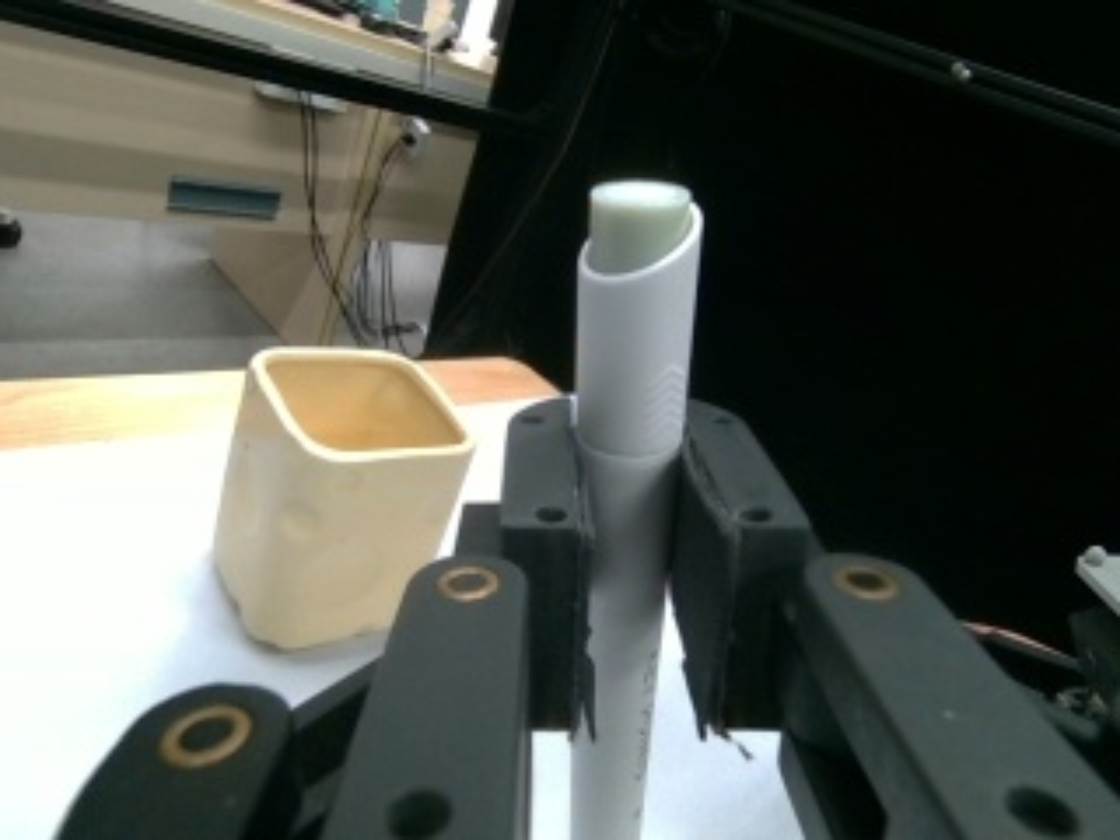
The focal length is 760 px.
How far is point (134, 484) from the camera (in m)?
0.38
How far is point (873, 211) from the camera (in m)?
1.18
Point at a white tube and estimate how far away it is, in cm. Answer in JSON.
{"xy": [635, 435], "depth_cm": 9.2}
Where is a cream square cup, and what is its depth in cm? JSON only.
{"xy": [341, 495], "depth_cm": 28.2}
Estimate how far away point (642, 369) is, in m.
0.09
